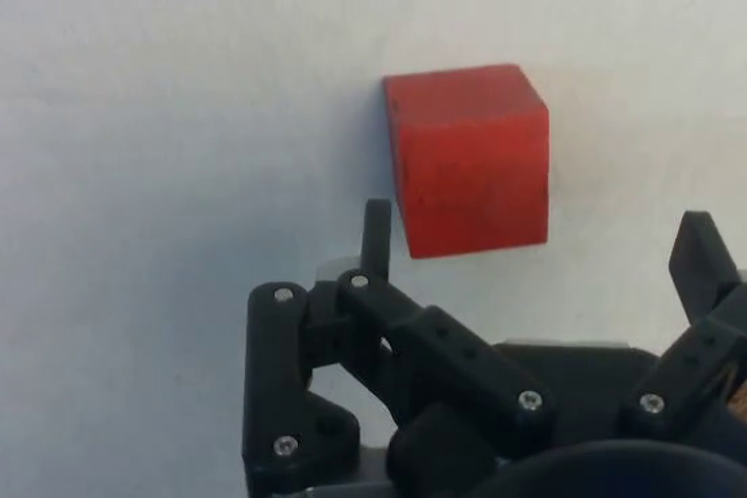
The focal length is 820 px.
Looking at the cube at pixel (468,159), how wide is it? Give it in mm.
Roughly 49 mm

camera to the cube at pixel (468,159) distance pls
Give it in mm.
Roughly 259 mm

